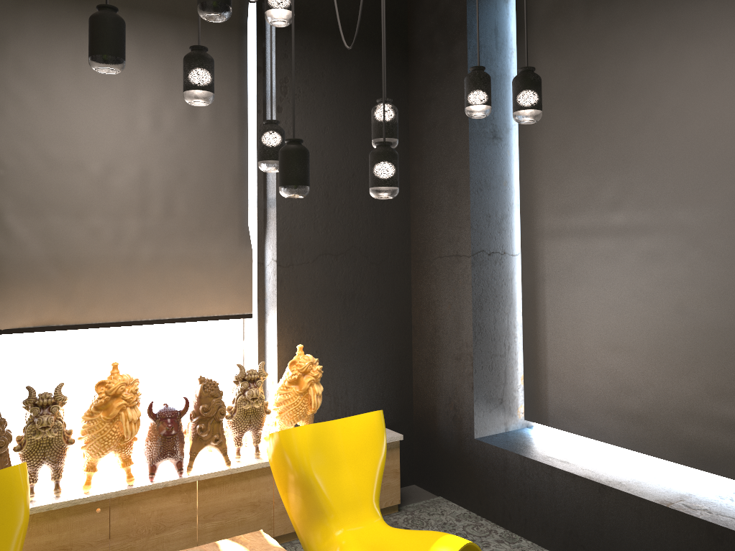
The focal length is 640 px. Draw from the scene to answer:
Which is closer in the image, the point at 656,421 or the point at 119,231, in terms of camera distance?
the point at 656,421

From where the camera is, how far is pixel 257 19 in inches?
172

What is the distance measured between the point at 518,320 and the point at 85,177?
118 inches

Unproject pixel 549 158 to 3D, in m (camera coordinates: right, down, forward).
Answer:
(1.21, -0.78, 4.20)

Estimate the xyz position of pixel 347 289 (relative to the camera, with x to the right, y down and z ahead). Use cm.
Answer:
(-15, 10, 454)

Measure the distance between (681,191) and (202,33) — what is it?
313 centimetres

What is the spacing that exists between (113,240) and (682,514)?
3419 millimetres

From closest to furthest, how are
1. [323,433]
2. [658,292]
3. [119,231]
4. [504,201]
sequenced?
[323,433], [658,292], [119,231], [504,201]

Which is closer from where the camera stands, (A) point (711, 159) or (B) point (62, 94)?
(A) point (711, 159)

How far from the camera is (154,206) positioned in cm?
403

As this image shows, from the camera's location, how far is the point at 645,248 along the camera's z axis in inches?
143

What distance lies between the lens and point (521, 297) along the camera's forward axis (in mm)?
4510

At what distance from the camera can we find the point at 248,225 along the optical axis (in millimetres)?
4413

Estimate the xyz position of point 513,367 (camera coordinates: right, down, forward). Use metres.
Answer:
(1.01, 0.64, 4.48)

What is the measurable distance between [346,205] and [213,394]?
5.42 feet

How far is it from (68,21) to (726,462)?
4407 millimetres

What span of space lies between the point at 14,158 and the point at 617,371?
12.2ft

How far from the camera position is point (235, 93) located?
4292 mm

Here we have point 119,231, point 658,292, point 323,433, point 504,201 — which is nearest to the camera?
point 323,433

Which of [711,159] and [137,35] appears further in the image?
[137,35]

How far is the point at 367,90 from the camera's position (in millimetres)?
4599

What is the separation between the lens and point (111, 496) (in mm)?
3331

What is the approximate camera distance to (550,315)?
168 inches
